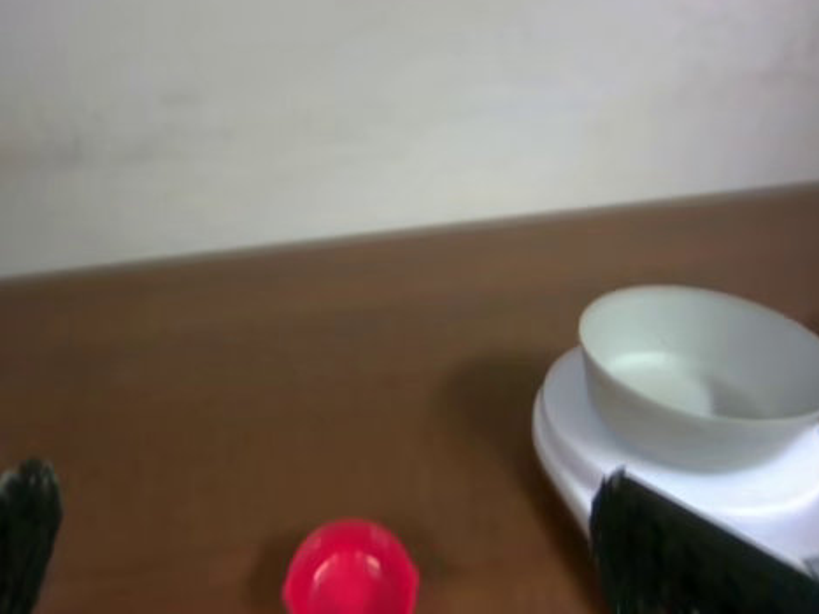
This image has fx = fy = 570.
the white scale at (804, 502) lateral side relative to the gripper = right
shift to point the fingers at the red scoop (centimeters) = right 0.9; down 16.6
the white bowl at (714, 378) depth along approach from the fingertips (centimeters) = 21.0
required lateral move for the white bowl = right
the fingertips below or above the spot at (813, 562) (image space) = above
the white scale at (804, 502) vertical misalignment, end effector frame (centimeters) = down 13.7
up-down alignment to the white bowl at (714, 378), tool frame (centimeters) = down 11.7
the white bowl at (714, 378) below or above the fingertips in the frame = above
